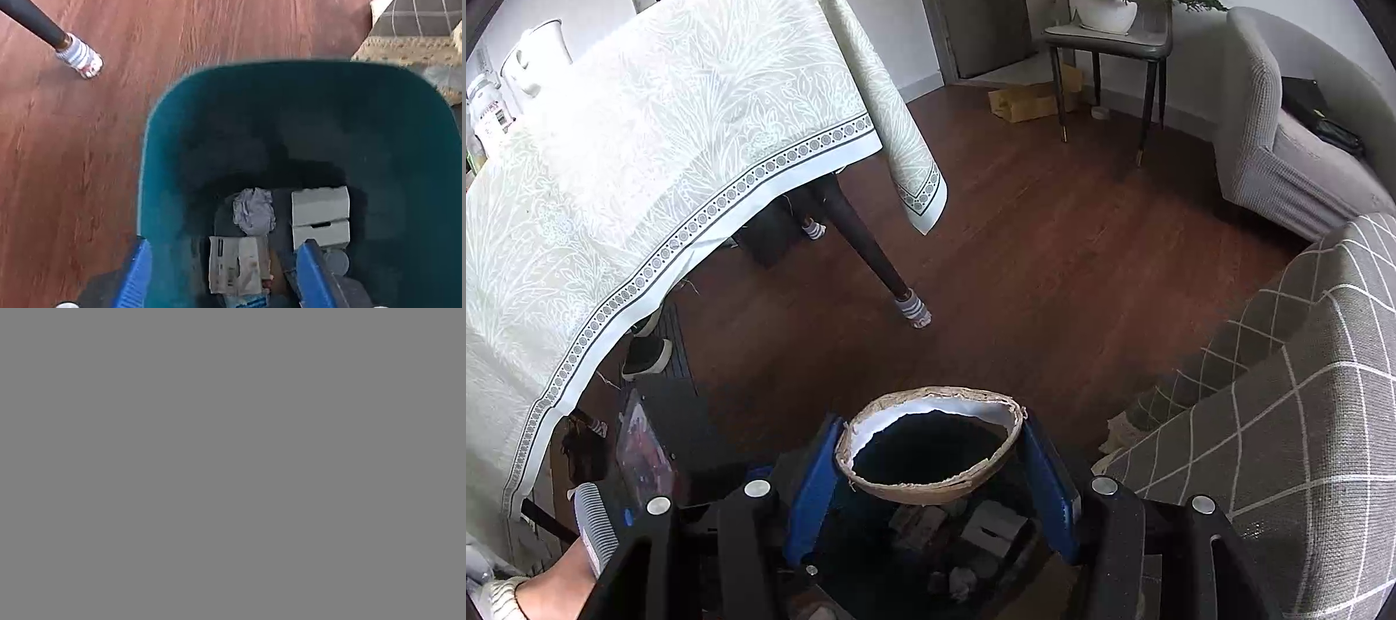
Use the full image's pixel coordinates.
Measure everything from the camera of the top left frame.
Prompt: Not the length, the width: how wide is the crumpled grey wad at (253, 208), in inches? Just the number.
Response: 2.2

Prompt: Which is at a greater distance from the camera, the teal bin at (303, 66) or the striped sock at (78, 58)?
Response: striped sock

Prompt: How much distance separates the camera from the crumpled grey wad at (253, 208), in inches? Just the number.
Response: 17.7

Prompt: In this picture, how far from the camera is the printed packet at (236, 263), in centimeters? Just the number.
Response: 43.4

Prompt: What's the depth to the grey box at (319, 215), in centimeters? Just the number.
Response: 42.3

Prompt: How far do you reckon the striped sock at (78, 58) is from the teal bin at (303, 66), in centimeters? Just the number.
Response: 43.0

